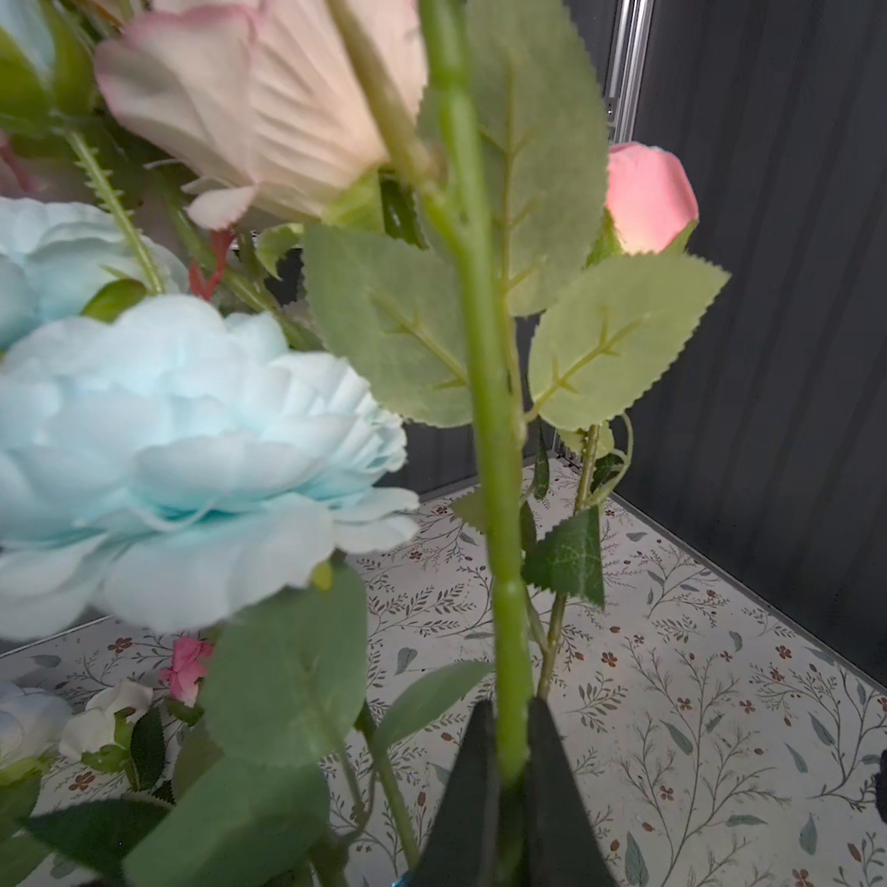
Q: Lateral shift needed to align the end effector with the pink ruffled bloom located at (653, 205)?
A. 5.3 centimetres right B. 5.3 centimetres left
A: A
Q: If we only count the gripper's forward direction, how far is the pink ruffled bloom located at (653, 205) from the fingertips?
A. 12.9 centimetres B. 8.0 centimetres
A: A
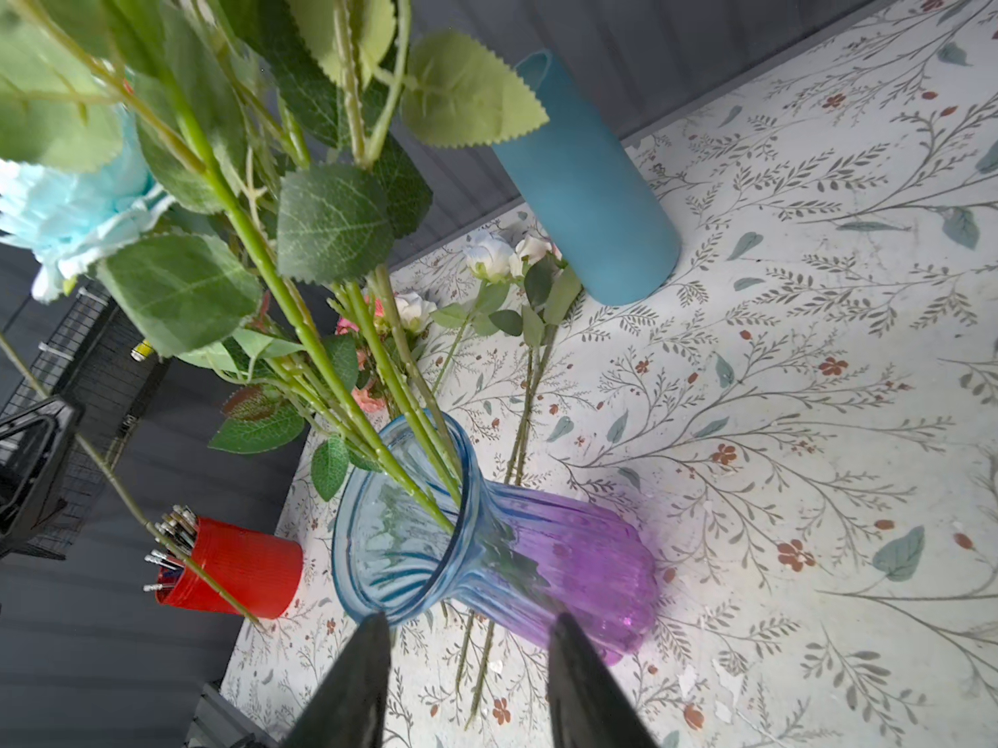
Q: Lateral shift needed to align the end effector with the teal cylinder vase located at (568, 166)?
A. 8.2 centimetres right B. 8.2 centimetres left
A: A
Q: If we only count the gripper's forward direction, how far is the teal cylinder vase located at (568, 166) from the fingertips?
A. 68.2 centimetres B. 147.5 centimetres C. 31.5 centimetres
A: C
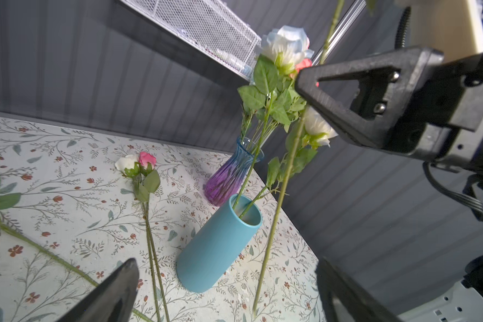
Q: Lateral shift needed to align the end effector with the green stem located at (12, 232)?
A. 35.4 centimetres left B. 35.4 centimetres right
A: A
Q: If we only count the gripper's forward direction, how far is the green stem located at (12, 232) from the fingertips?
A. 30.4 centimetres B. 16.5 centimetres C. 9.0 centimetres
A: B
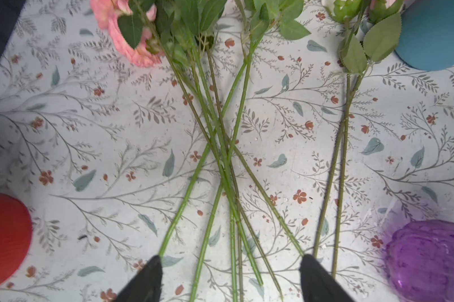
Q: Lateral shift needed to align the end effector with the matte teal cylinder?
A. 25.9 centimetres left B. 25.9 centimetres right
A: B
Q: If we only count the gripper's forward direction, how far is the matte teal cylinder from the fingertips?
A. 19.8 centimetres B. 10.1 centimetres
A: A
